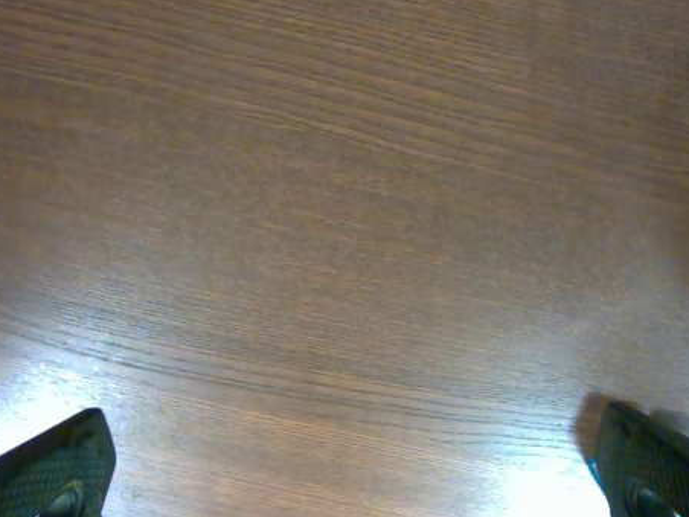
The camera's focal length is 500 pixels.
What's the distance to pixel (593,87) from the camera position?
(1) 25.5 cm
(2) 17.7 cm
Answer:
(1) 25.5 cm
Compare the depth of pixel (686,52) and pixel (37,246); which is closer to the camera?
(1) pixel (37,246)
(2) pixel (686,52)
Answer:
(2) pixel (686,52)
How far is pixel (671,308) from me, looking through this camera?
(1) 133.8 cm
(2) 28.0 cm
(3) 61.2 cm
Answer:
(2) 28.0 cm
